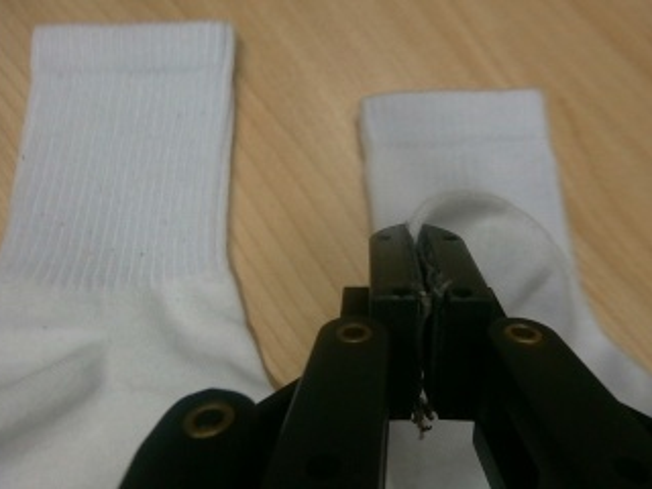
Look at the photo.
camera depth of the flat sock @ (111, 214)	15.6 cm
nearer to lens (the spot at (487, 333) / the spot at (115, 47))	the spot at (487, 333)
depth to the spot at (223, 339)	14.4 cm
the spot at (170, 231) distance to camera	15.4 cm
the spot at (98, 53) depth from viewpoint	16.8 cm
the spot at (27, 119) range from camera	16.7 cm
